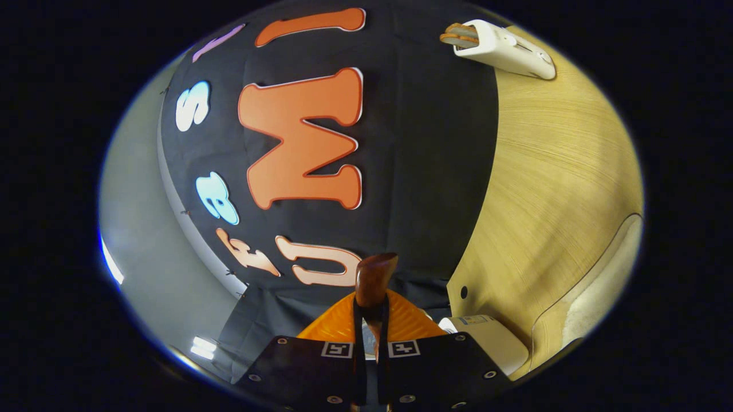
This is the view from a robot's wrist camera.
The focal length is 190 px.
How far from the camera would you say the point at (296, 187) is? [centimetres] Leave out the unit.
47.3
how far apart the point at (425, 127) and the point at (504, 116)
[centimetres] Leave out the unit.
27.6
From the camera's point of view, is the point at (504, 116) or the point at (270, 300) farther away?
point at (270, 300)
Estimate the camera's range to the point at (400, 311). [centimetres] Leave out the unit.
9.9
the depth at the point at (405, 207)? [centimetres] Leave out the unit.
49.5
